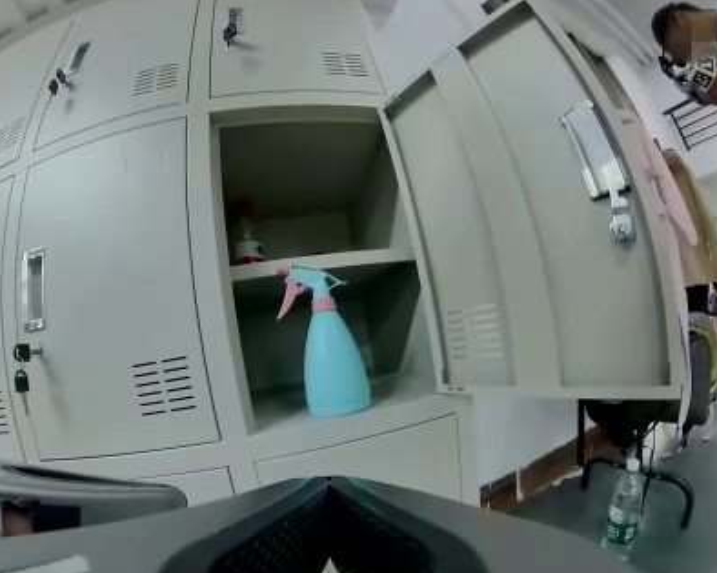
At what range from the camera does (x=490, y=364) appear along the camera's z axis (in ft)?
0.93

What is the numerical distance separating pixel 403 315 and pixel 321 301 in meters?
0.22

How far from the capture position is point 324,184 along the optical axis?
60.6 centimetres

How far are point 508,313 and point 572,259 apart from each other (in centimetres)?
8.0

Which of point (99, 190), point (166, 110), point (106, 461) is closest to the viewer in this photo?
point (106, 461)

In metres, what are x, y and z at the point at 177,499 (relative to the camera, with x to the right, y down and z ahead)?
(-0.086, 0.099, 0.090)

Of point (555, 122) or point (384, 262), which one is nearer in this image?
point (555, 122)

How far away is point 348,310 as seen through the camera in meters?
0.72

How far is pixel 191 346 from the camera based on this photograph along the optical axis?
25.9 cm

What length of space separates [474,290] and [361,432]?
0.21 m

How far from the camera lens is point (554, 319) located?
0.23 m

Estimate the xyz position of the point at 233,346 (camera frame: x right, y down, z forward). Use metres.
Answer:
(-0.137, 0.064, 0.278)

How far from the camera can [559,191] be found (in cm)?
23.2

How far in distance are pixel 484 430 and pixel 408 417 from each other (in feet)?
2.28

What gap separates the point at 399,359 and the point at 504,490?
78.2 cm

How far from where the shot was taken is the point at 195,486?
0.22m

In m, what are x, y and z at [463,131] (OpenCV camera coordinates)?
(0.121, -0.180, 0.299)

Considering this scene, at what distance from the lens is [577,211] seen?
220 millimetres

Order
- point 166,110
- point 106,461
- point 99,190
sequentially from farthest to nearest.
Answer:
point 166,110 → point 99,190 → point 106,461

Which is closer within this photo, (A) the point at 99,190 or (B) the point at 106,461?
(B) the point at 106,461

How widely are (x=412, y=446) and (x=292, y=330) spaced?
0.47m

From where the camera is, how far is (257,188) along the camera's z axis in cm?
55.2

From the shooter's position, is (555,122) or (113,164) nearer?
(555,122)
